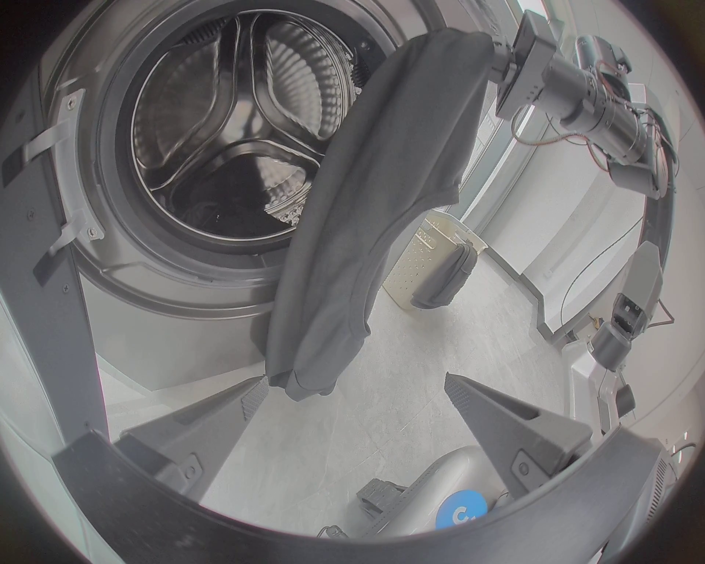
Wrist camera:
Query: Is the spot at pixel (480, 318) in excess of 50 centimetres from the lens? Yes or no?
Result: Yes
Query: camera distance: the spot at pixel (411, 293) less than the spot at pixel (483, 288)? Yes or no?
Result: Yes
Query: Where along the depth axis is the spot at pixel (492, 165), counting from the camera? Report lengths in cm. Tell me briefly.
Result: Close to 135.3 centimetres.
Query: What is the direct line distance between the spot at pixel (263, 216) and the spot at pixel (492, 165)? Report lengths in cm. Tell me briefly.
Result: roughly 203.8 centimetres
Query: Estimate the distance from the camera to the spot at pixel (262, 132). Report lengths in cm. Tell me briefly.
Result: 30.7 centimetres from the camera.
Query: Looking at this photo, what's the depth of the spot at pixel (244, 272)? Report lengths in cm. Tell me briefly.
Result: Approximately 22.9 centimetres.
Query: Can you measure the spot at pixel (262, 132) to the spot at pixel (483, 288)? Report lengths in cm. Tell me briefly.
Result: It comes to 153.4 centimetres.
